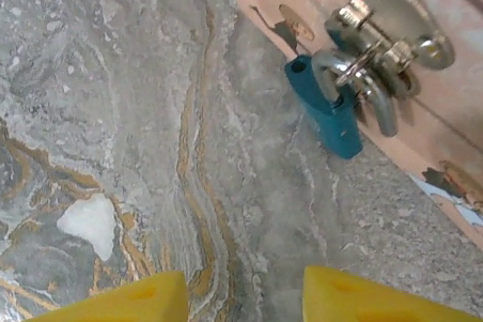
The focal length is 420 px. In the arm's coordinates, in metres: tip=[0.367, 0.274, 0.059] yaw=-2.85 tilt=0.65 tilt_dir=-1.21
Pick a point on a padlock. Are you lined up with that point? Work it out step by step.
Padlock: at (325, 115)
Going straight down, the gripper lands at: (252, 267)
Offset right in the image ≈ 0.022 m
Offset up in the image ≈ 0.041 m
Image right, in the arm's axes = (cos(yaw), sin(yaw)) = (cos(-2.85), sin(-2.85)) = (-0.958, -0.287)
Image up, in the arm's axes = (-sin(yaw), cos(yaw)) = (0.287, -0.958)
Move = offset right × image right + offset up × image up = 0.022 × (-0.958, -0.287) + 0.041 × (0.287, -0.958) = (-0.009, -0.046) m
Goal = tip + move = (0.367, 0.274) + (-0.009, -0.046) = (0.358, 0.228) m
Distance to move = √((-0.009)² + (-0.046)²) = 0.047 m
Lined up (within 0.02 m)? 0.047 ≥ 0.02, so no
